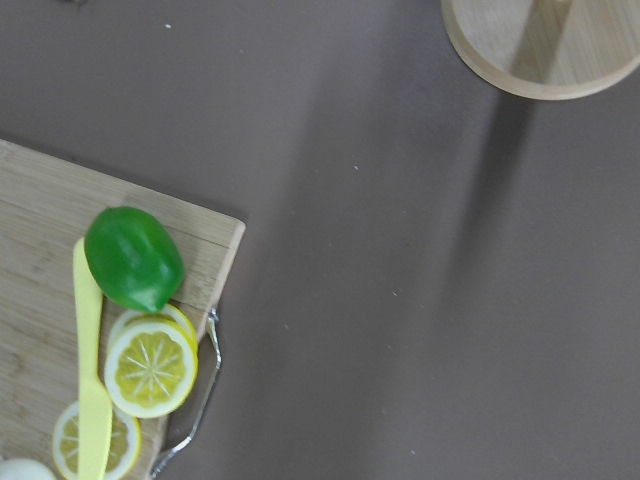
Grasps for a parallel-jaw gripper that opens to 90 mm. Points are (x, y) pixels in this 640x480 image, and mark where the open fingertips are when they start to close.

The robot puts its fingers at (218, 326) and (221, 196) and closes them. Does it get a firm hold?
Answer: No

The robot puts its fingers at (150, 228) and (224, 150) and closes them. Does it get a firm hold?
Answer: No

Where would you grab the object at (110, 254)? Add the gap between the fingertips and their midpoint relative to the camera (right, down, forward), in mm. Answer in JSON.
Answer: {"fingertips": [[123, 318], [170, 204]], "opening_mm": 79, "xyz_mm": [-113, 14, 299]}

